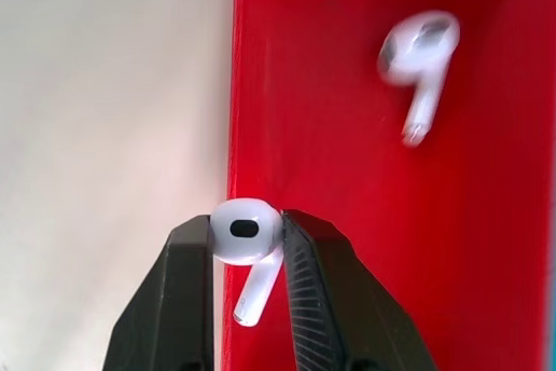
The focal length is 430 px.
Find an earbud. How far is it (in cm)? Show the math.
Location: (417, 51)
Edge pixels: (378, 63), (442, 83)
Span in the image = √((442 - 378)² + (83 - 63)²) = 67 px
True span ≈ 2.5 cm
Depth = focal length · true span / span in the image = 430 · 2.5 / 67 = 16.0 cm
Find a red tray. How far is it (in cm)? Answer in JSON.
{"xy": [302, 149], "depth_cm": 17.1}
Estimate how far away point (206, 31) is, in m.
0.169
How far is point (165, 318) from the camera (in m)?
0.065
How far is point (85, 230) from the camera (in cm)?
17.2
